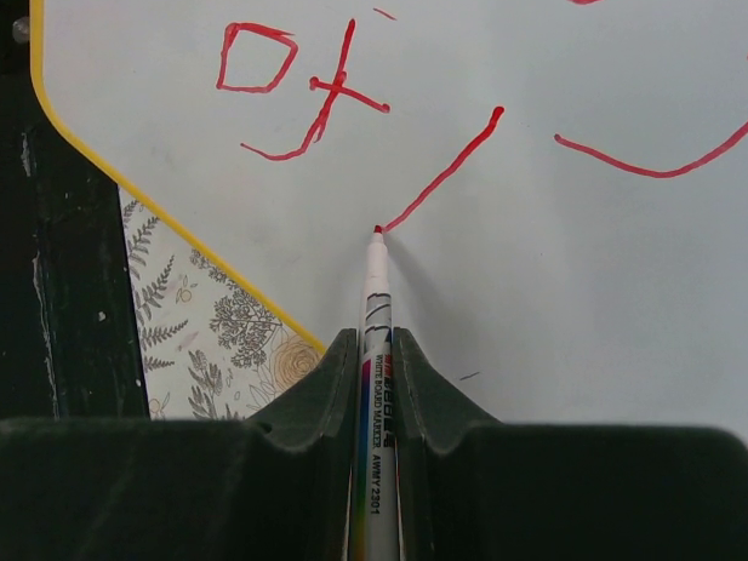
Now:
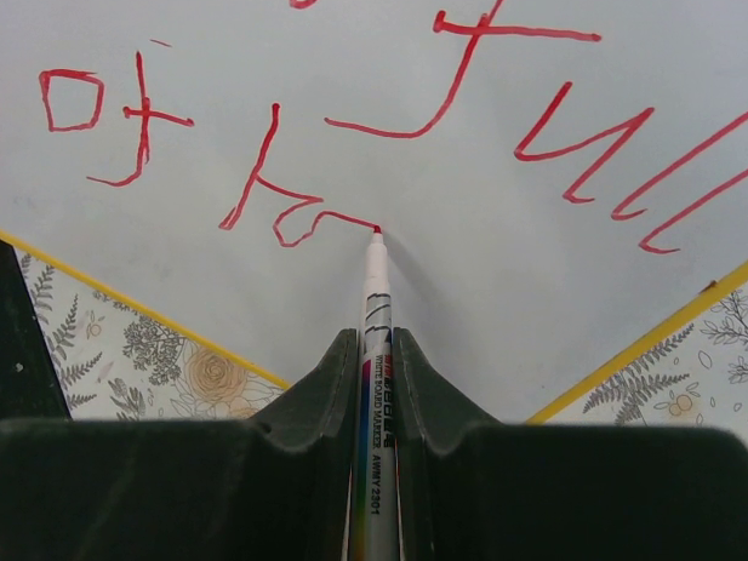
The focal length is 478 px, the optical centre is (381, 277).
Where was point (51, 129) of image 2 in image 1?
[219, 85]
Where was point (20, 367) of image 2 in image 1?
[102, 316]
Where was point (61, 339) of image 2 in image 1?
[149, 298]
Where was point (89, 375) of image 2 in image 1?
[170, 340]
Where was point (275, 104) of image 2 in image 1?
[499, 108]
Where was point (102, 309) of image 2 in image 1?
[196, 276]
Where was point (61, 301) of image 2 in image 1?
[156, 258]
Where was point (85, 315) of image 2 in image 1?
[178, 278]
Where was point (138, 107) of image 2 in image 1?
[330, 80]
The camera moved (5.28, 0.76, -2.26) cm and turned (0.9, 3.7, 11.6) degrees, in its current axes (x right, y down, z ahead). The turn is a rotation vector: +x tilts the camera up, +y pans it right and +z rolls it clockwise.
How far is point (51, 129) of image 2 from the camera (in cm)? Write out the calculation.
In image 1: (219, 85)
Lens distortion: small
With the camera's turn undone = (219, 85) rotated by (-0.9, -3.7, -11.6) degrees = (149, 129)
Parallax in x = 149 − 51 = 98 px
Pixels from centre = 149 − 381 = -232 px
Depth = (focal length × move right − pixels from centre × move ahead) / parallax = (478 × 5.28 − (-232) × (-2.26)) / 98 = (2523.84 − 524.32) / 98 = 1999.52 / 98 = 20.4 cm
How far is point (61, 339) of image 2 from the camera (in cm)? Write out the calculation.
In image 1: (149, 298)
Lens distortion: small
With the camera's turn undone = (149, 298) rotated by (-0.9, -3.7, -11.6) degrees = (120, 357)
Parallax in x = 120 − 61 = 59 px
Pixels from centre = 120 − 381 = -261 px
Depth = (focal length × move right − pixels from centre × move ahead) / parallax = (478 × 5.28 − (-261) × (-2.26)) / 59 = (2523.84 − 589.86) / 59 = 1933.98 / 59 = 32.8 cm
